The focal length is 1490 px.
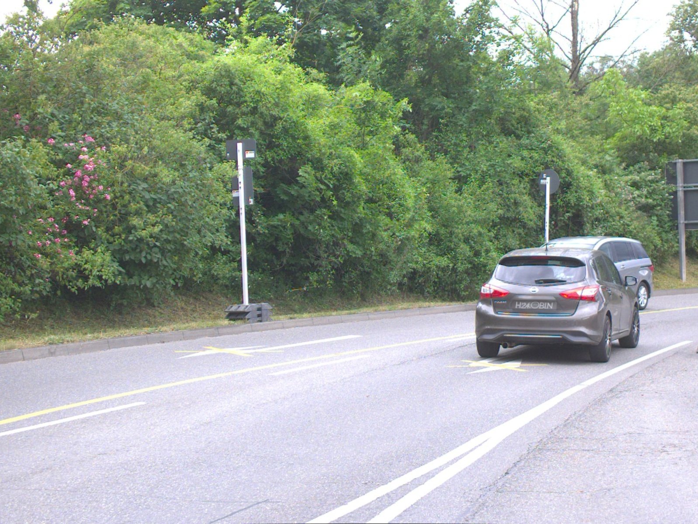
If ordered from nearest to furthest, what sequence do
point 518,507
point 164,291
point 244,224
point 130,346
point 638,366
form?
point 518,507 → point 638,366 → point 130,346 → point 164,291 → point 244,224

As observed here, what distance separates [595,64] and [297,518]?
42220mm

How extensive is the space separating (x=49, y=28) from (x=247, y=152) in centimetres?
405

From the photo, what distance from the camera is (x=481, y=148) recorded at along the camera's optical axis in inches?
1466

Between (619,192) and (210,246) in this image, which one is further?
(619,192)

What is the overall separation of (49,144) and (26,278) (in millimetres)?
1994

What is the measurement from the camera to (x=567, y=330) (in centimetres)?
1912

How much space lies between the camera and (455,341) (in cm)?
2338

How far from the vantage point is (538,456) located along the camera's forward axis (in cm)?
1146

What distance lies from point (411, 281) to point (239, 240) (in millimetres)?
6534

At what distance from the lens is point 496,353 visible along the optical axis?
20.1 metres

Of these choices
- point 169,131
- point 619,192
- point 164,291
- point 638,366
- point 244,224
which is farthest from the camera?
point 619,192

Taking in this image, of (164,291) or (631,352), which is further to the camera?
(164,291)

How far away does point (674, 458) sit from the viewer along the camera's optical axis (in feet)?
37.3

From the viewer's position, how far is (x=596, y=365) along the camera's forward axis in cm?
1973

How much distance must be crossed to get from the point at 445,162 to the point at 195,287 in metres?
11.0

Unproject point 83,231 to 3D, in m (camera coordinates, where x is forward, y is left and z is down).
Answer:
(24.69, 4.37, -0.50)

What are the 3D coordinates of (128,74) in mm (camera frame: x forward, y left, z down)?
(25146, 3702, -3136)

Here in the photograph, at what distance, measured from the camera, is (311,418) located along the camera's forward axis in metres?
13.8

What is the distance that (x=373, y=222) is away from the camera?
2926 centimetres

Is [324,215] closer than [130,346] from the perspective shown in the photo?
No

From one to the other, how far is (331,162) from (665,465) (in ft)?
56.8

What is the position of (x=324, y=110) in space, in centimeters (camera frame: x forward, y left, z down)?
(2944, 49, -297)
